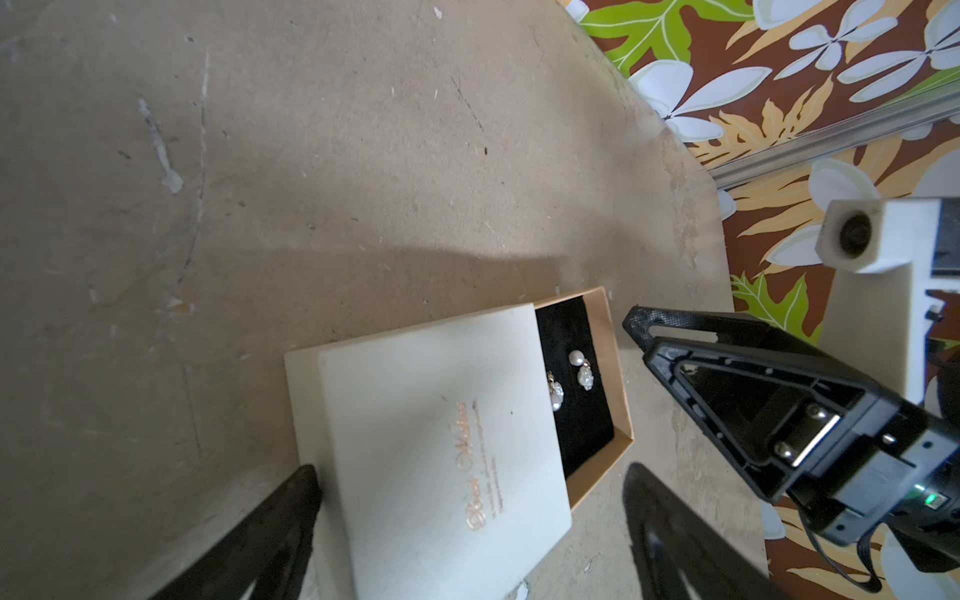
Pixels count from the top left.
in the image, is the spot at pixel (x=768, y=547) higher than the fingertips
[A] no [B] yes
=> A
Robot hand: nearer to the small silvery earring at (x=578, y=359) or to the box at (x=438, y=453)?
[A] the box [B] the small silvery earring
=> A
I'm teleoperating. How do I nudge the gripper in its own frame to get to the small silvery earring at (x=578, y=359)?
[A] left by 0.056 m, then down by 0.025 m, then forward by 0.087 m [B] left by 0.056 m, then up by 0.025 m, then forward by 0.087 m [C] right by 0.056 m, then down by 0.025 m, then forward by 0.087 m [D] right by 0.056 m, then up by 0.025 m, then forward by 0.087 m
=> C
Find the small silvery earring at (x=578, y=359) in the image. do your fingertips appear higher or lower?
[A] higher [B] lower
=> B
